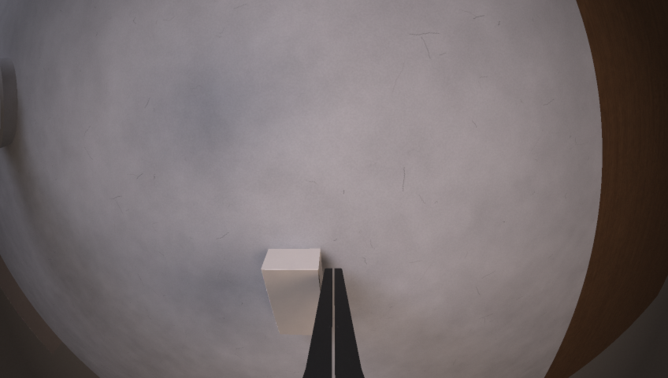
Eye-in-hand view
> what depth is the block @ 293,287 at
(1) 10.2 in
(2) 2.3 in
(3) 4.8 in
3
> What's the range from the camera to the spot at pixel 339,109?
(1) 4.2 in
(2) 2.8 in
1
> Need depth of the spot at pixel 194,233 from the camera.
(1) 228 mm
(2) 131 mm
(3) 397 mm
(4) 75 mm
2
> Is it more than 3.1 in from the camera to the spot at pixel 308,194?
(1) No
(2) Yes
2
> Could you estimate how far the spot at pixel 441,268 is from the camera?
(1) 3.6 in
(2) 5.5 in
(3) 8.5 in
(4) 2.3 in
2
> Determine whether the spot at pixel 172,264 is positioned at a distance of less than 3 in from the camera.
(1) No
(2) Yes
1
